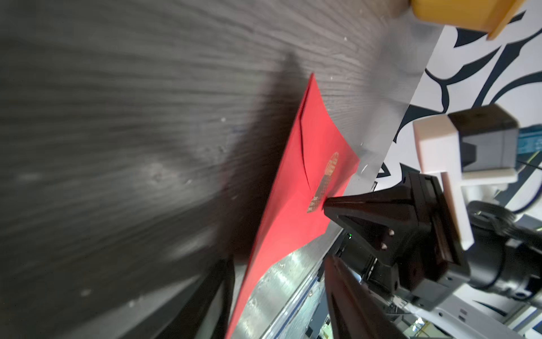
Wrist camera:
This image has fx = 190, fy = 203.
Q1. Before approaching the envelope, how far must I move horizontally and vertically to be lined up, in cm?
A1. right: 3.2 centimeters; up: 2.9 centimeters

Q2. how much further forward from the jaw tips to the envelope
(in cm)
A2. around 5.9 centimeters

